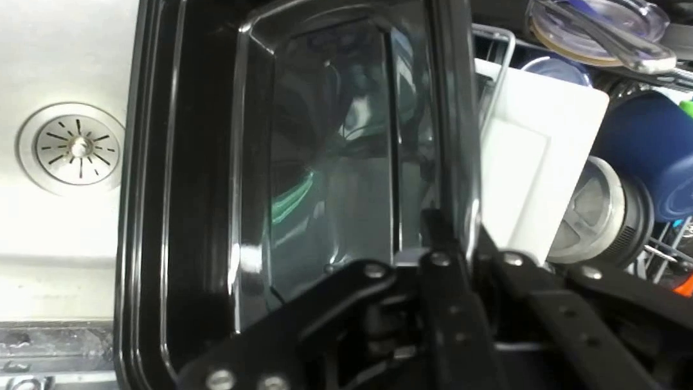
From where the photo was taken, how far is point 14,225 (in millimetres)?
552

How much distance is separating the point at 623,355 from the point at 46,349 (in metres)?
0.539

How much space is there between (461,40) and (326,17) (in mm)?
106

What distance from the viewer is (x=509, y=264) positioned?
0.411 ft

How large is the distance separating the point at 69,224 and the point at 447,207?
554mm

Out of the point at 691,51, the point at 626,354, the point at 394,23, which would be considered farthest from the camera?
the point at 691,51

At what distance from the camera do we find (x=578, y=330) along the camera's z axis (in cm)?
9.0

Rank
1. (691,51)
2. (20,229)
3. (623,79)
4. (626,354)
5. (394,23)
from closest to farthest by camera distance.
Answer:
(626,354)
(394,23)
(691,51)
(623,79)
(20,229)

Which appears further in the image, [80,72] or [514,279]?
[80,72]

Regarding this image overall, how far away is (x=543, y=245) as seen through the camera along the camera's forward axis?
0.955 ft

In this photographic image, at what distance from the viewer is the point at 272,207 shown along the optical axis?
23.2 cm

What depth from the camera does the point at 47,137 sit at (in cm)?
52.2

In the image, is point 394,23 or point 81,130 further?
point 81,130

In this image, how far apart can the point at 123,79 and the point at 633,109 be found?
522mm

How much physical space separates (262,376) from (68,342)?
49.1 centimetres

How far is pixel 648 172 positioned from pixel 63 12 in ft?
1.876

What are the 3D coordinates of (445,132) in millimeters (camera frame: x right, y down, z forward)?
(30, -19, 143)

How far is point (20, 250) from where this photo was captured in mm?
563

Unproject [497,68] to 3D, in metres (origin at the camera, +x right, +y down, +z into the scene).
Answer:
(0.105, -0.088, 0.323)

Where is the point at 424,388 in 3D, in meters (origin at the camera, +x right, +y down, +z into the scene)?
(0.014, 0.035, 0.085)

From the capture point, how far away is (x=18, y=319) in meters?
0.479

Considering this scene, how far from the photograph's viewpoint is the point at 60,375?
0.488m

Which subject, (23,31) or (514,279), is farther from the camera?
(23,31)
